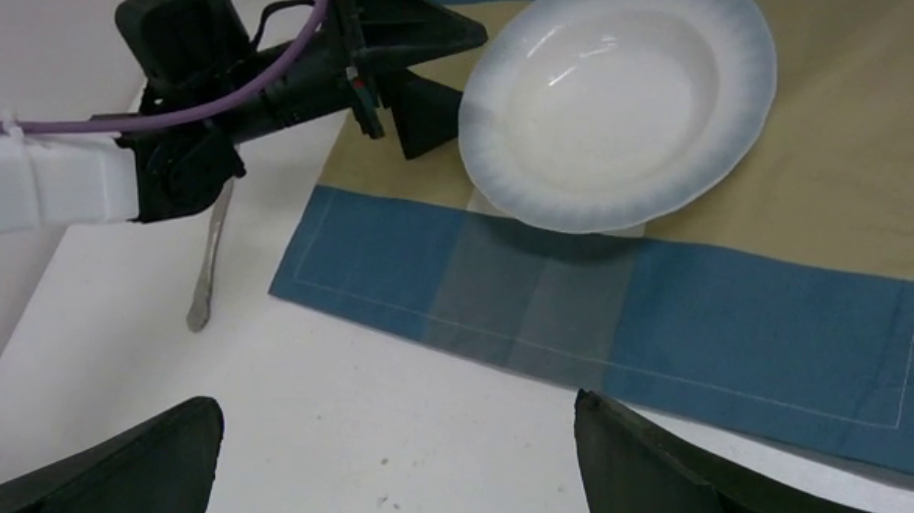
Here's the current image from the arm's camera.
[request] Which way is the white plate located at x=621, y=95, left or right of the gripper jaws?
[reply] Right.
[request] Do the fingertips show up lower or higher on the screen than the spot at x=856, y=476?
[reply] Higher.
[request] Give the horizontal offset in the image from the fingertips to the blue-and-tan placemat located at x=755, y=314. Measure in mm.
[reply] Right by 206 millimetres.
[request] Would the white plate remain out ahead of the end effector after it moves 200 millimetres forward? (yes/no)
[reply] Yes.
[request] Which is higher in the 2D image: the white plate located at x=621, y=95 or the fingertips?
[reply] The white plate located at x=621, y=95.
